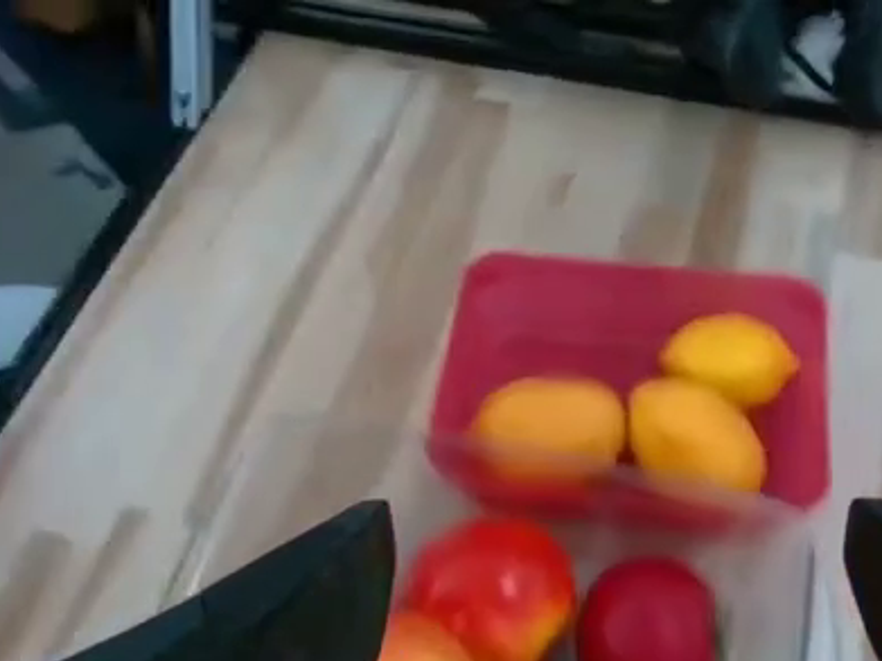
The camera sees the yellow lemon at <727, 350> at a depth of 14.7 inches.
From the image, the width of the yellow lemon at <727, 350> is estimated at 2.5 inches.
